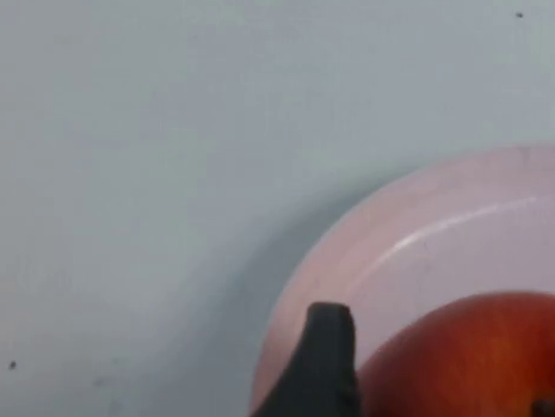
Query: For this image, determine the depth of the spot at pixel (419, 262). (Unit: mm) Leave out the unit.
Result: 234
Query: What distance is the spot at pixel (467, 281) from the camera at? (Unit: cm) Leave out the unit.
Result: 22.8
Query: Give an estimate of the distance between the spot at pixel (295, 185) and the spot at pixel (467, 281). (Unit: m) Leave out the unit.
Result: 0.070
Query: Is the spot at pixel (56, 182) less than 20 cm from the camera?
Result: No.
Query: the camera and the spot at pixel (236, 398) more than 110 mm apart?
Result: Yes.
